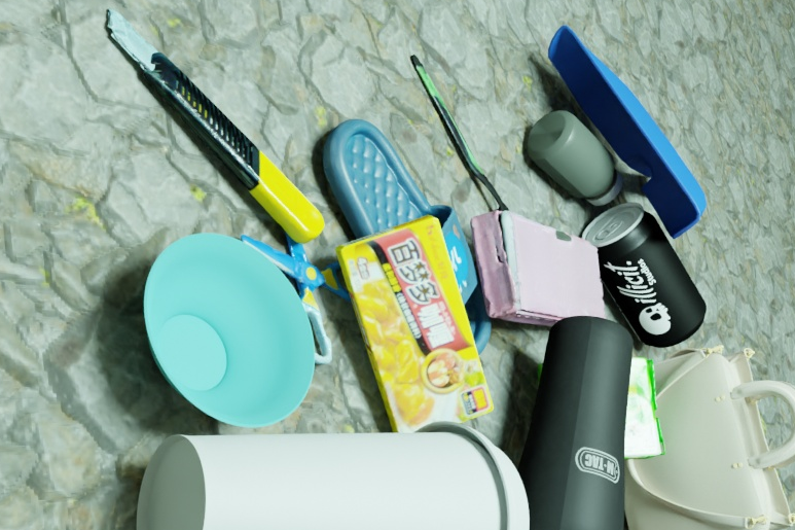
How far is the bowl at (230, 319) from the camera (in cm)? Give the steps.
Opposite edges: (230, 237), (230, 425)
Real size across the view ≈ 11.4 cm
Size in the image = 425 − 237 = 188 px
Focal length ≈ 940 px
Depth = focal length × real size ÷ size in the image = 940 × 11.4 ÷ 188 = 57.0 cm
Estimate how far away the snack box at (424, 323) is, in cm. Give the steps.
Opposite edges: (388, 230), (446, 422)
Real size across the view ≈ 14.7 cm
Size in the image = √((446 − 388)² + (422 − 230)²) = 201 px
Depth = focal length × real size ÷ size in the image = 940 × 14.7 ÷ 201 = 68.7 cm
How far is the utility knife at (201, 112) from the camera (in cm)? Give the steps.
Opposite edges: (106, 11), (316, 237)
Real size across the view ≈ 20.6 cm
Size in the image = √((316 − 106)² + (237 − 11)²) = 309 px
Depth = focal length × real size ÷ size in the image = 940 × 20.6 ÷ 309 = 62.7 cm
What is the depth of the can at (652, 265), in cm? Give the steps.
Opposite edges: (607, 208), (682, 342)
Real size across the view ≈ 16.1 cm
Size in the image = √((682 − 607)² + (342 − 208)²) = 154 px
Depth = focal length × real size ÷ size in the image = 940 × 16.1 ÷ 154 = 98.3 cm
